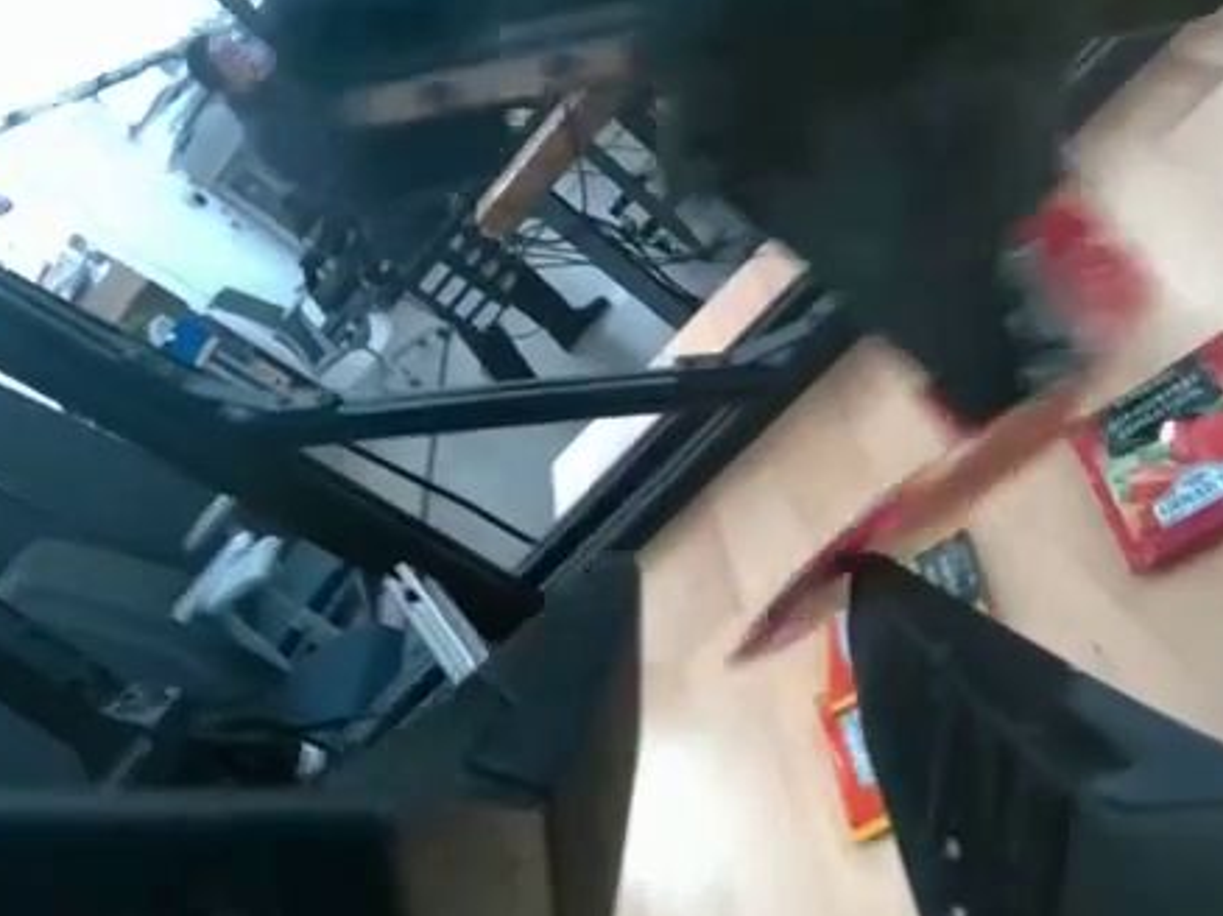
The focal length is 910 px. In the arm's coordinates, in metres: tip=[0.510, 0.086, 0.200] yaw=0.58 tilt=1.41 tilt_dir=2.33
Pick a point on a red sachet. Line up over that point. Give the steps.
Red sachet: at (1196, 453)
Where the gripper would land: right of the picture
Gap right in the picture ≈ 0.040 m, after correcting for the viewing angle (in raw pixels, the point is left of the landing spot)
Gap up in the picture ≈ 0.171 m
Picture right, in the arm's axes = (cos(yaw), sin(yaw)) = (cos(0.58), sin(0.58)) = (0.836, 0.548)
Picture up, in the arm's axes = (-sin(yaw), cos(yaw)) = (-0.548, 0.836)
Move = gap right · picture right + gap up · picture up = 0.040 · (0.836, 0.548) + 0.171 · (-0.548, 0.836) = (-0.060, 0.165) m
Goal = tip + move = (0.510, 0.086) + (-0.060, 0.165) = (0.450, 0.251) m
Distance to move = √((-0.060)² + 0.165²) = 0.176 m
Lined up before the move (within 0.02 m)? 0.176 ≥ 0.02, so no
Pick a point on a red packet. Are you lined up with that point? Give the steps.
Red packet: at (855, 797)
Where the gripper would land: right of the picture
Gap right in the picture ≈ -0.125 m
Gap up in the picture ≈ 0.124 m
Picture right, in the arm's axes = (cos(yaw), sin(yaw)) = (cos(0.58), sin(0.58)) = (0.836, 0.548)
Picture up, in the arm's axes = (-sin(yaw), cos(yaw)) = (-0.548, 0.836)
Move = gap right · picture right + gap up · picture up = -0.125 · (0.836, 0.548) + 0.124 · (-0.548, 0.836) = (-0.172, 0.035) m
Goal = tip + move = (0.510, 0.086) + (-0.172, 0.035) = (0.338, 0.121) m
Distance to move = √((-0.172)² + 0.035²) = 0.176 m
Lined up (within 0.02 m)? 0.176 ≥ 0.02, so no
